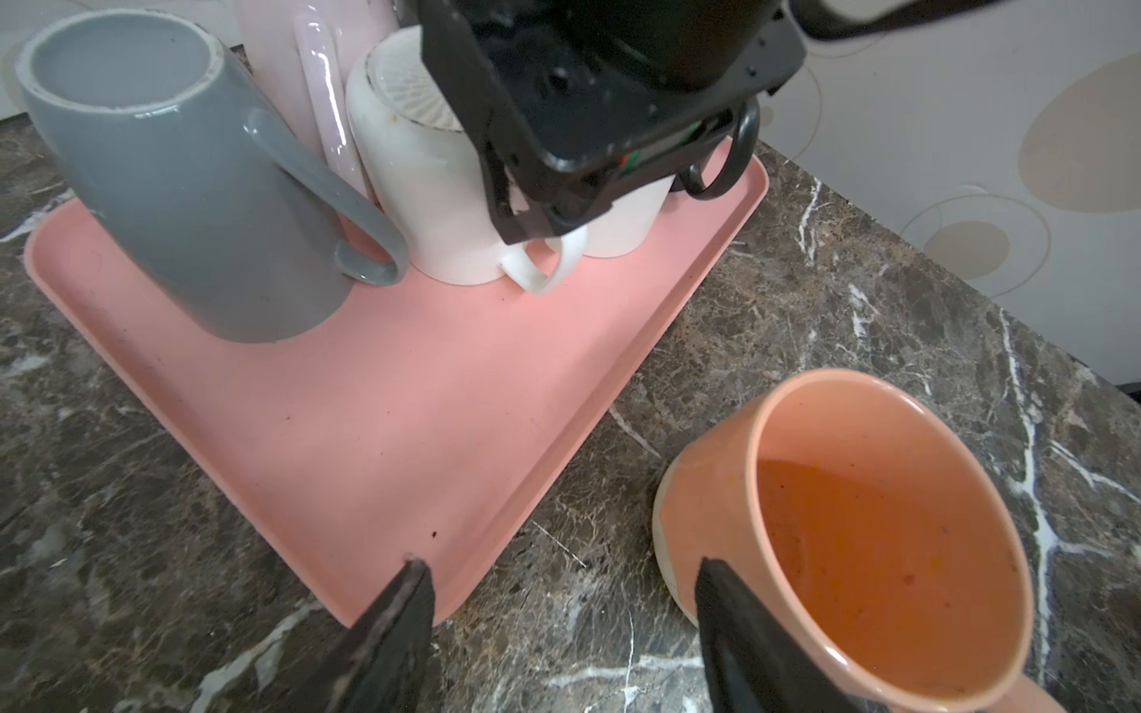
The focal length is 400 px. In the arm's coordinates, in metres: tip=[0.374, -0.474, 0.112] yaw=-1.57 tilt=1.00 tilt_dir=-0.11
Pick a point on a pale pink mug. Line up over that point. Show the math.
Pale pink mug: at (277, 49)
Where the gripper would land: (524, 595)
Error right in the picture ≈ -0.129 m
Error up in the picture ≈ 0.197 m
Picture right, in the arm's axes = (cos(yaw), sin(yaw)) = (cos(-1.57), sin(-1.57)) = (0.001, -1.000)
Picture up, in the arm's axes = (-sin(yaw), cos(yaw)) = (1.000, 0.001)
Move = error right × picture right + error up × picture up = -0.129 × (0.001, -1.000) + 0.197 × (1.000, 0.001) = (0.197, 0.129) m
Goal = tip + move = (0.374, -0.474) + (0.197, 0.129) = (0.571, -0.345) m
Distance to move = √(0.197² + 0.129²) = 0.235 m
Lined up to begin with (within 0.02 m)? 0.235 ≥ 0.02, so no
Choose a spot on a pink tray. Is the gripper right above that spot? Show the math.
Pink tray: at (370, 400)
Where the gripper would land: (524, 595)
Error right in the picture ≈ -0.080 m
Error up in the picture ≈ 0.077 m
Picture right, in the arm's axes = (cos(yaw), sin(yaw)) = (cos(-1.57), sin(-1.57)) = (0.001, -1.000)
Picture up, in the arm's axes = (-sin(yaw), cos(yaw)) = (1.000, 0.001)
Move = error right × picture right + error up × picture up = -0.080 × (0.001, -1.000) + 0.077 × (1.000, 0.001) = (0.077, 0.080) m
Goal = tip + move = (0.374, -0.474) + (0.077, 0.080) = (0.451, -0.394) m
Distance to move = √(0.077² + 0.080²) = 0.111 m
Lined up (within 0.02 m)? 0.111 ≥ 0.02, so no
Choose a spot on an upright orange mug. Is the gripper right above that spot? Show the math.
Upright orange mug: at (863, 524)
Where the gripper would land: (524, 595)
Error right in the picture ≈ 0.138 m
Error up in the picture ≈ 0.023 m
Picture right, in the arm's axes = (cos(yaw), sin(yaw)) = (cos(-1.57), sin(-1.57)) = (0.001, -1.000)
Picture up, in the arm's axes = (-sin(yaw), cos(yaw)) = (1.000, 0.001)
Move = error right × picture right + error up × picture up = 0.138 × (0.001, -1.000) + 0.023 × (1.000, 0.001) = (0.023, -0.138) m
Goal = tip + move = (0.374, -0.474) + (0.023, -0.138) = (0.397, -0.612) m
Distance to move = √(0.023² + (-0.138)²) = 0.140 m
Lined up (within 0.02 m)? 0.140 ≥ 0.02, so no
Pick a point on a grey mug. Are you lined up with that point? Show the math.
Grey mug: at (185, 203)
Where the gripper would land: (524, 595)
Error right in the picture ≈ -0.131 m
Error up in the picture ≈ 0.109 m
Picture right, in the arm's axes = (cos(yaw), sin(yaw)) = (cos(-1.57), sin(-1.57)) = (0.001, -1.000)
Picture up, in the arm's axes = (-sin(yaw), cos(yaw)) = (1.000, 0.001)
Move = error right × picture right + error up × picture up = -0.131 × (0.001, -1.000) + 0.109 × (1.000, 0.001) = (0.109, 0.131) m
Goal = tip + move = (0.374, -0.474) + (0.109, 0.131) = (0.483, -0.343) m
Distance to move = √(0.109² + 0.131²) = 0.170 m
Lined up (within 0.02 m)? 0.170 ≥ 0.02, so no
